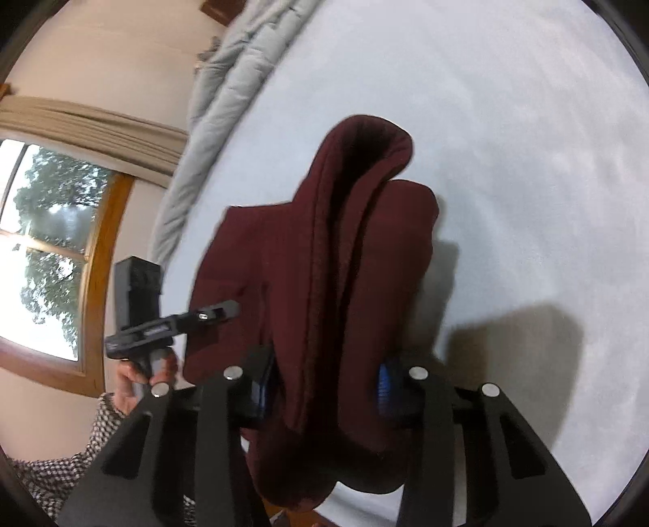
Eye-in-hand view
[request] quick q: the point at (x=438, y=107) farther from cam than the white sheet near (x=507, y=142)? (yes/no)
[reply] yes
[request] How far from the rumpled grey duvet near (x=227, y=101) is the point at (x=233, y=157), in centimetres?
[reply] ~24.0 cm
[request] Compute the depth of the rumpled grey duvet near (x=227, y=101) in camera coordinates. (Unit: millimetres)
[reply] ~620 mm
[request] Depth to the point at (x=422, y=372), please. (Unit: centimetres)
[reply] ~7.5 cm
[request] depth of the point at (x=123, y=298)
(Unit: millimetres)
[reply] ~217 mm
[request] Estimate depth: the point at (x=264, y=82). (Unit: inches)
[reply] ~24.8 in
